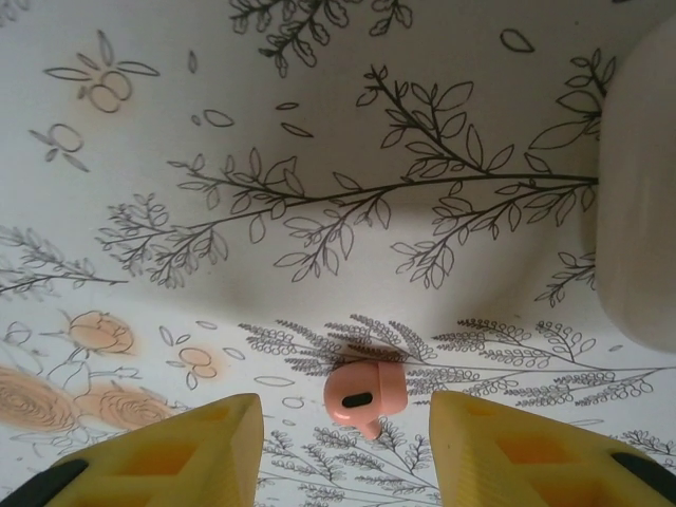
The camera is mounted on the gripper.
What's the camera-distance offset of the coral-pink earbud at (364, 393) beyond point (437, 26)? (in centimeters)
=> About 4 centimetres.
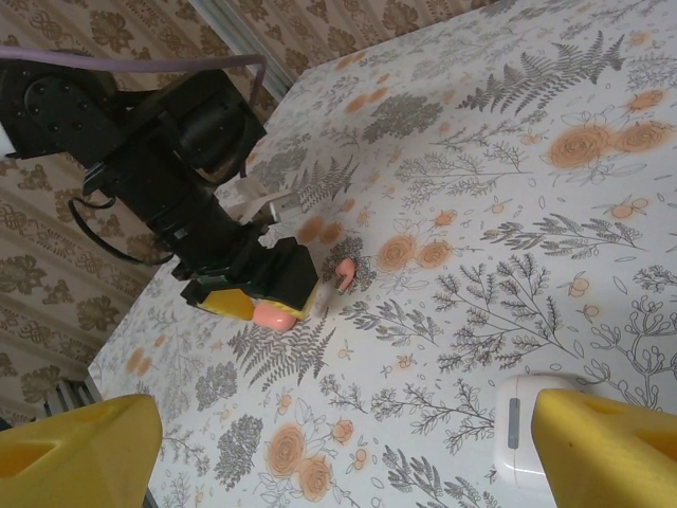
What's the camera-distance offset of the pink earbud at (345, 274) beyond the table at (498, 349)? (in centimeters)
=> About 13 centimetres.
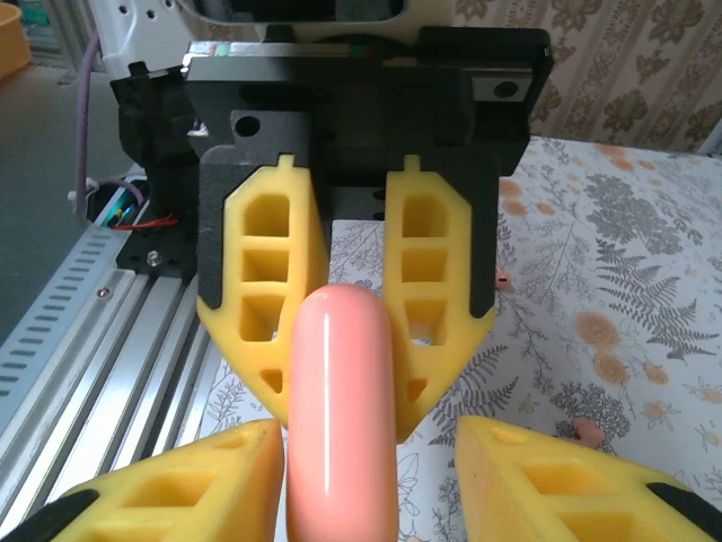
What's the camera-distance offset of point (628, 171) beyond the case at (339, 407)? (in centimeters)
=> About 52 centimetres.
